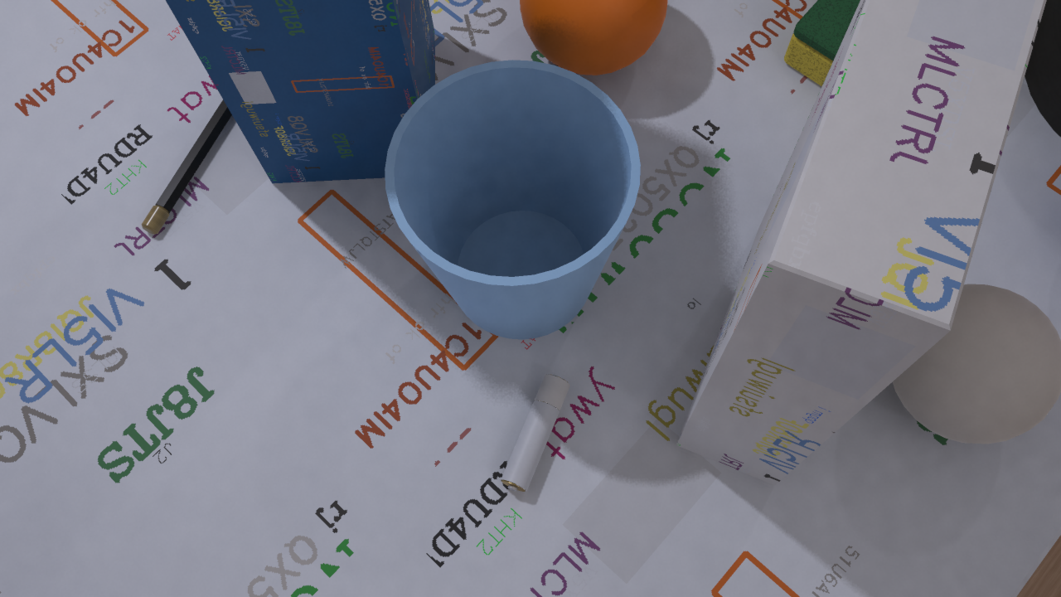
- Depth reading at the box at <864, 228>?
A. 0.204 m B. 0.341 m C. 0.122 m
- A
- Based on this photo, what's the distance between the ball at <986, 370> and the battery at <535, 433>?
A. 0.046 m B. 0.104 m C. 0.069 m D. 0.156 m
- D
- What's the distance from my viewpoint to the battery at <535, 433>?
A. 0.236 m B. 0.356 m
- B
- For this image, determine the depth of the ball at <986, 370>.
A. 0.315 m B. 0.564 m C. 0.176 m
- A
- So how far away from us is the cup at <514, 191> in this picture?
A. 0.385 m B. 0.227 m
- A
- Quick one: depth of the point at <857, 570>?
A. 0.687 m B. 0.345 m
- B
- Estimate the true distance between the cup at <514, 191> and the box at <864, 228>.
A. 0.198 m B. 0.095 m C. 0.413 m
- A
